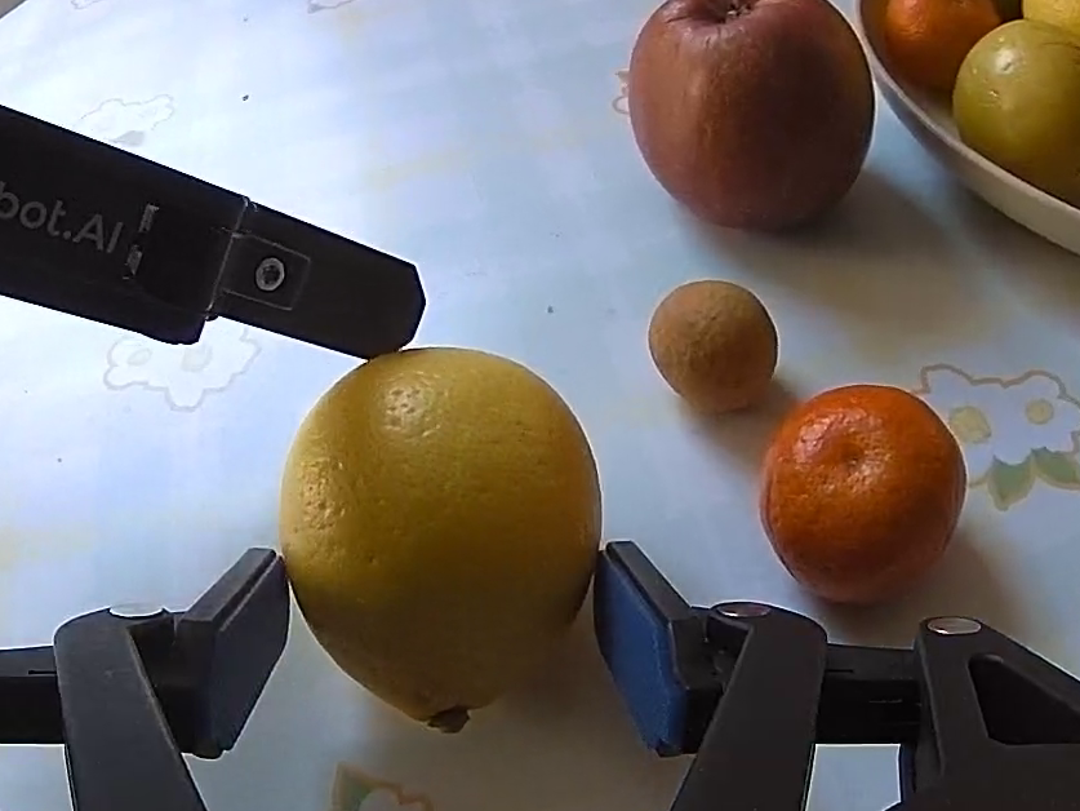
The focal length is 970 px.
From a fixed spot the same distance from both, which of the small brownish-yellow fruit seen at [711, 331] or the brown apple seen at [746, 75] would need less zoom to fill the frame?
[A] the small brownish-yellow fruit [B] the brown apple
B

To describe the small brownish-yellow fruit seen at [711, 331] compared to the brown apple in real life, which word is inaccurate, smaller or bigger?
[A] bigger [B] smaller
A

